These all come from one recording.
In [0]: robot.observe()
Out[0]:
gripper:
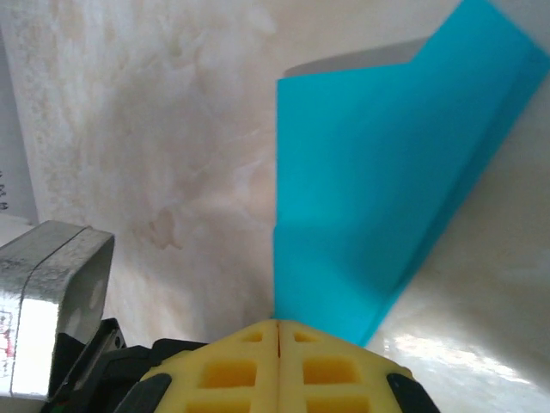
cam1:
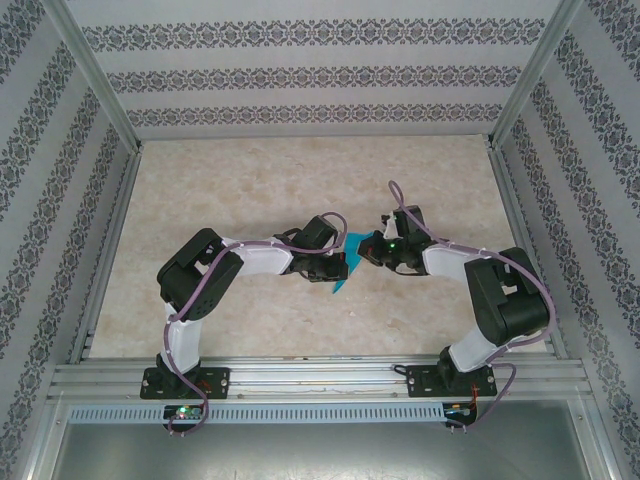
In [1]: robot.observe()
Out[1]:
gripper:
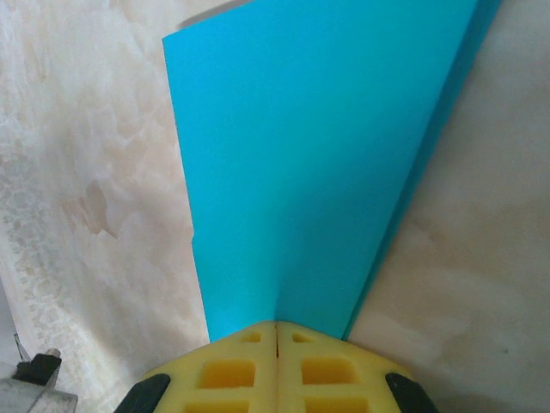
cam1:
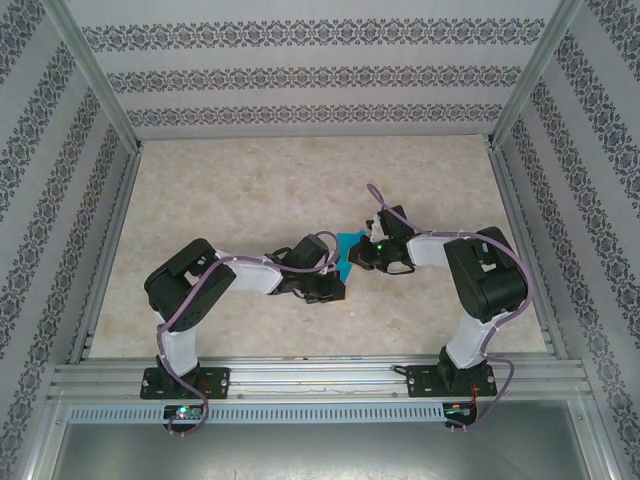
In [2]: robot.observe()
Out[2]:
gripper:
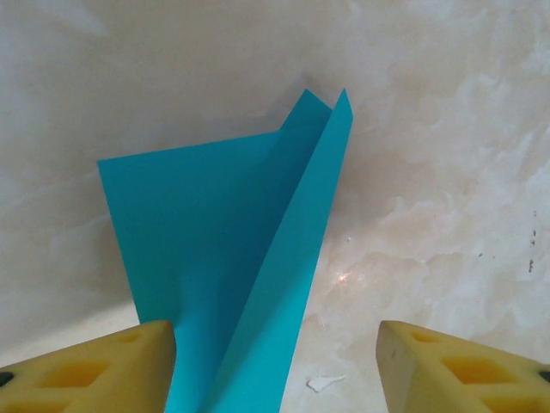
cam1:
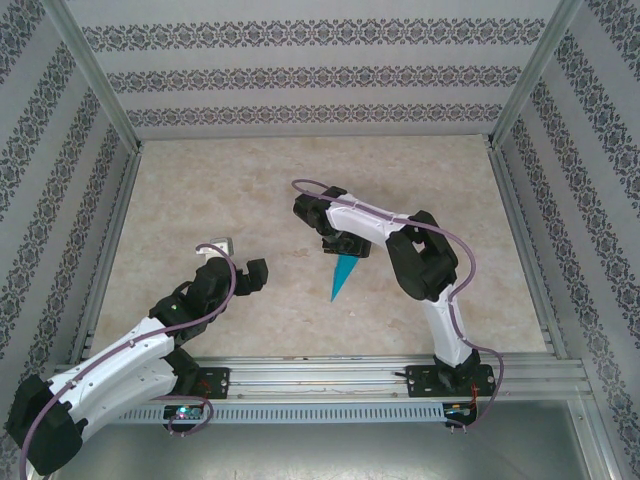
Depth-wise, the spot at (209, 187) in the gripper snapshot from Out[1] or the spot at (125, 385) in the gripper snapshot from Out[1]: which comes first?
spot at (209, 187) in the gripper snapshot from Out[1]

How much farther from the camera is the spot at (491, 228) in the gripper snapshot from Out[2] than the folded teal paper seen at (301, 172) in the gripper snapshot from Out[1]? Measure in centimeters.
7.3

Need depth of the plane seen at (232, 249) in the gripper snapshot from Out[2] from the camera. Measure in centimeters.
10.3

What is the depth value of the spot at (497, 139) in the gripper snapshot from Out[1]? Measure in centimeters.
4.9

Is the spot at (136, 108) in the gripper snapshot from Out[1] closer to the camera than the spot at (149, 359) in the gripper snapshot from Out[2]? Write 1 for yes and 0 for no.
0

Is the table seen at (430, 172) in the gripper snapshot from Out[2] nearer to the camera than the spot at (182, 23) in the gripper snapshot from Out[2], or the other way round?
spot at (182, 23) in the gripper snapshot from Out[2]

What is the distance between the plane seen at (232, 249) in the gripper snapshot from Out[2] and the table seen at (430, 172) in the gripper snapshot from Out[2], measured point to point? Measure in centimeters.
8.4

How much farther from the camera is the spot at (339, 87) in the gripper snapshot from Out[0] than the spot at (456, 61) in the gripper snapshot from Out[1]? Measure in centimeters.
5.8

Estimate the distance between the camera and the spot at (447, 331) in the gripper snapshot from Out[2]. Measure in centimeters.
15.1

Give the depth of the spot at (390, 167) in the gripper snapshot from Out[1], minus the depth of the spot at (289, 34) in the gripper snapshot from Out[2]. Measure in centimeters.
-4.6

